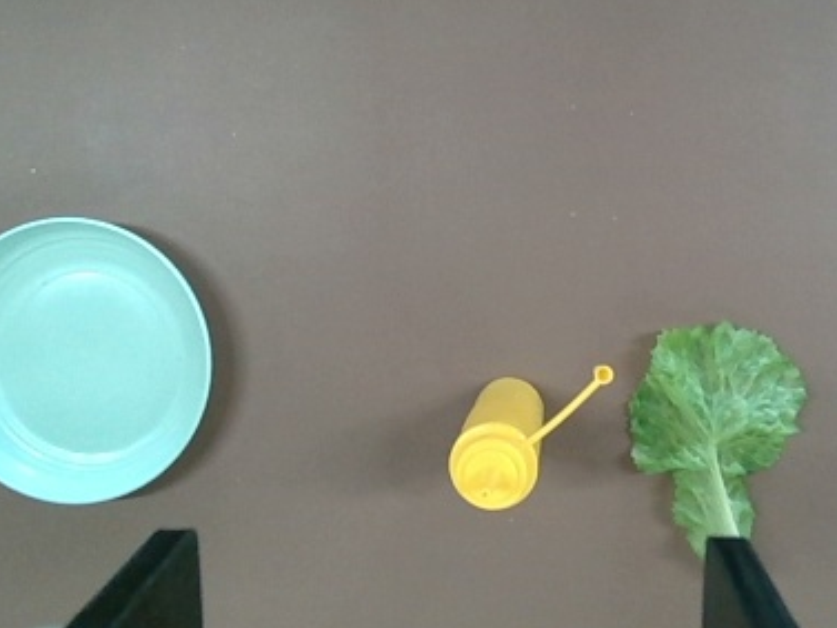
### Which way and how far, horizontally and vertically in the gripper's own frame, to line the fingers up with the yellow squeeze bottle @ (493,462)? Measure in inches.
0.1 in right, 3.4 in down

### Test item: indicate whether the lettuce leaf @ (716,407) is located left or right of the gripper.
right

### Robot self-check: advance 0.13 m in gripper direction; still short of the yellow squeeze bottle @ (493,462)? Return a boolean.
true

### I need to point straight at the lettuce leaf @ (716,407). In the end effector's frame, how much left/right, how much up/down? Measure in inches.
5.8 in right, 3.8 in down

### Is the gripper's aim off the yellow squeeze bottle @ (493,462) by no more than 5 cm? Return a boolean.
false

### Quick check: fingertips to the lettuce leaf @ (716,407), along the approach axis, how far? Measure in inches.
approximately 15.7 in

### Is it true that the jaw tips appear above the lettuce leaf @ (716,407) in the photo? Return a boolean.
false

